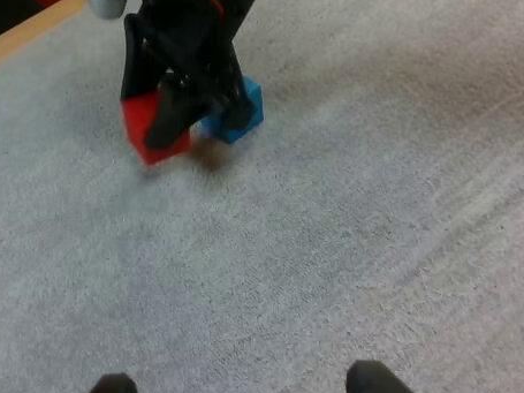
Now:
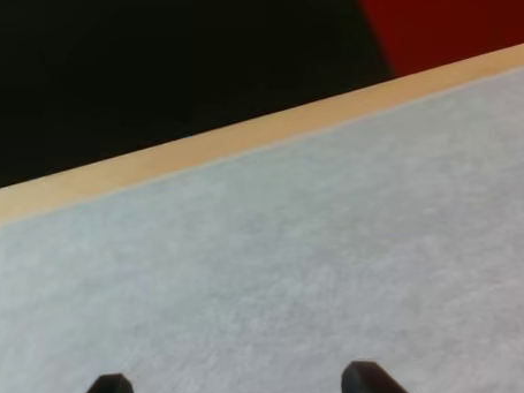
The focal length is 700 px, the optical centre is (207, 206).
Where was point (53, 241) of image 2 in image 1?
out of view
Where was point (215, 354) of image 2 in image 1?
out of view
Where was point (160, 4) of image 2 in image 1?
out of view
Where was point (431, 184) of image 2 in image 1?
[62, 99]
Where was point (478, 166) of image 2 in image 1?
[97, 73]
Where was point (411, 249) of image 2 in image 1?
[55, 153]
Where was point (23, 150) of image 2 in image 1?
out of view
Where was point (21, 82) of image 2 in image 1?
out of view
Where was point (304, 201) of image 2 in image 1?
out of view
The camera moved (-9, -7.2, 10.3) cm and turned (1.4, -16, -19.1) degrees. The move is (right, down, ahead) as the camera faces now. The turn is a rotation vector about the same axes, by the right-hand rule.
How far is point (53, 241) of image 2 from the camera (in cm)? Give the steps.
Same point in image 1: out of view, so can't triangulate
Depth by eye ≈ 55.5 cm
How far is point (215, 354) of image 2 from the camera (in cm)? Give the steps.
Same point in image 1: out of view, so can't triangulate
Depth by eye ≈ 46.5 cm
